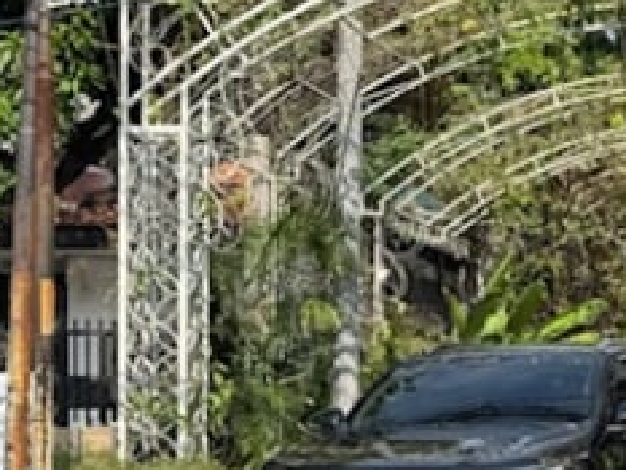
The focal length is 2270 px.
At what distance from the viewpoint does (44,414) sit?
16252 mm

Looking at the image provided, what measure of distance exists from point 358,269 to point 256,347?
151 centimetres

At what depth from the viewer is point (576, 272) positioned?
32.9 m

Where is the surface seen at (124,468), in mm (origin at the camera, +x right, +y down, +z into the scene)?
(-1386, 1723, 16766)

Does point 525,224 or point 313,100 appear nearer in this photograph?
point 313,100

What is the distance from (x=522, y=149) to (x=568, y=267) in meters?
8.46

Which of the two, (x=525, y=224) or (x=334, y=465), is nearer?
(x=334, y=465)

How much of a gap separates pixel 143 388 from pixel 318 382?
197 centimetres

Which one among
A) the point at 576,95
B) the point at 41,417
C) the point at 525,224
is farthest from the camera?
the point at 525,224

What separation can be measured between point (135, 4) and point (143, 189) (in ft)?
4.78

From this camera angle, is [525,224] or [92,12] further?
[525,224]

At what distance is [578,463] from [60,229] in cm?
1114

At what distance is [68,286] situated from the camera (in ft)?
79.7

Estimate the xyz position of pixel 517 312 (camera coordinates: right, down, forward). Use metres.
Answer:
(1.97, 0.75, 21.92)

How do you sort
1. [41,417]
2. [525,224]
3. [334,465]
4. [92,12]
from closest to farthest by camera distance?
[334,465] < [41,417] < [92,12] < [525,224]

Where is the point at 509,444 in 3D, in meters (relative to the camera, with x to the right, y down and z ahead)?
(1.11, 1.19, 12.87)

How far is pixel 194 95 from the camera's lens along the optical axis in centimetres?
1773

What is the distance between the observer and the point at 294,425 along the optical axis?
59.2 ft

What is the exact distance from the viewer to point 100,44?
19202 millimetres

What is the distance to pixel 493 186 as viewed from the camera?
25.2 m

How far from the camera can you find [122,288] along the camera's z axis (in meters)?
17.3

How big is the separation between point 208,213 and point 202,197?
22cm

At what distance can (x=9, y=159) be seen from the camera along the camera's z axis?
19.4 meters
